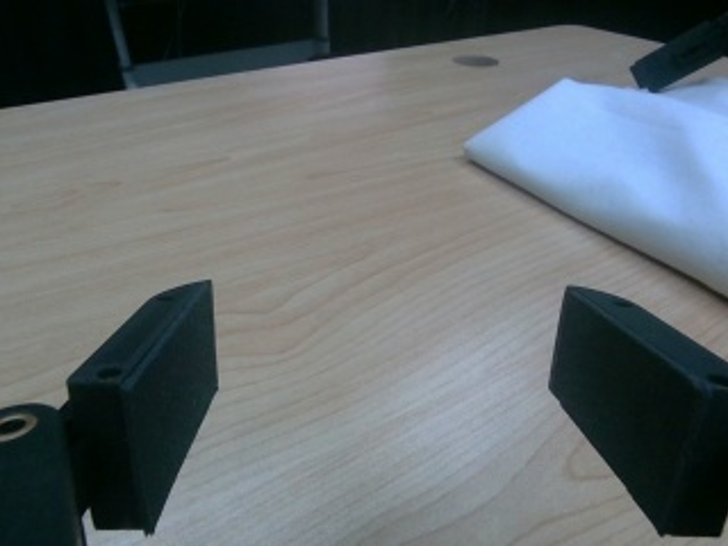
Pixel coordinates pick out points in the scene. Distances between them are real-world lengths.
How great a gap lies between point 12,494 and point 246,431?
12.0cm

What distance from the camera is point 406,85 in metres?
0.471

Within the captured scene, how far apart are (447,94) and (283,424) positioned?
370 mm

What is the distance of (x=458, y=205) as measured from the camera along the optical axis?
0.948 ft

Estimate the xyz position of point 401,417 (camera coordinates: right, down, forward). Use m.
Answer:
(0.013, 0.050, 0.172)

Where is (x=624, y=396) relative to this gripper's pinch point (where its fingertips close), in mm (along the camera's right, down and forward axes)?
(39, 12, -32)

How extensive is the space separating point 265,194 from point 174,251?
71 mm

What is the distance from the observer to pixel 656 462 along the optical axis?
0.246 ft

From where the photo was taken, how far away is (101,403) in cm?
6.3

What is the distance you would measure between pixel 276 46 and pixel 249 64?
166 mm

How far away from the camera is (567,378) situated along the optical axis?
3.90 inches

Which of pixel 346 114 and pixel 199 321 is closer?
pixel 199 321

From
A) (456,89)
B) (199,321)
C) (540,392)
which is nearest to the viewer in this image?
(199,321)

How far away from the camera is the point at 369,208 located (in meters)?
0.284

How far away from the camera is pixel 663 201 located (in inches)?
9.36

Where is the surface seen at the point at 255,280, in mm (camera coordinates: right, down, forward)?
(-51, 4, 230)

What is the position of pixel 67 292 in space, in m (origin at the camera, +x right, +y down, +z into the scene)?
(-0.137, 0.009, 0.219)

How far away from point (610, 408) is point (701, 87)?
0.304 metres

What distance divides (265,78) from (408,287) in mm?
347

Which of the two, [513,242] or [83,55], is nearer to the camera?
[513,242]

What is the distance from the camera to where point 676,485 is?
0.071 m

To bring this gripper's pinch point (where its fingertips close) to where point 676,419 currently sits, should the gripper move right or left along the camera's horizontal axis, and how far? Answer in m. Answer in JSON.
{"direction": "right", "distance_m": 0.041}

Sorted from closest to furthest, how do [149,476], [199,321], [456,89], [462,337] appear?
[149,476] < [199,321] < [462,337] < [456,89]

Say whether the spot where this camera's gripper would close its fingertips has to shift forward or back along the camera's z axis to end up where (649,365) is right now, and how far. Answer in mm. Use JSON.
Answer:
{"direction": "back", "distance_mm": 37}

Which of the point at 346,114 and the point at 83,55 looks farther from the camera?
the point at 83,55

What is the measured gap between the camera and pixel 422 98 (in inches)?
17.32

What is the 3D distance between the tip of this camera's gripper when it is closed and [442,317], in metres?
0.104
